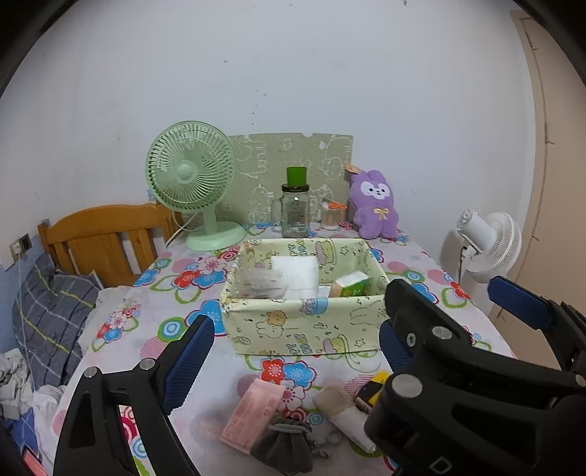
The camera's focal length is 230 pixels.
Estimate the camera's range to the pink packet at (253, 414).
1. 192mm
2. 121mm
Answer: 1
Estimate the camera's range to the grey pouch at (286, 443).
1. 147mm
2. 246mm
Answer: 1
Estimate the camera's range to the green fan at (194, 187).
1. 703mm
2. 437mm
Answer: 2
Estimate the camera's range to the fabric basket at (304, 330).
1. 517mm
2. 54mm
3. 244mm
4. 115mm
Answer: 3
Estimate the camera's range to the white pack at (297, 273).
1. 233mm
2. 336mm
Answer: 2
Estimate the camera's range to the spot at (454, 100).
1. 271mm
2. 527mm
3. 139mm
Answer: 2
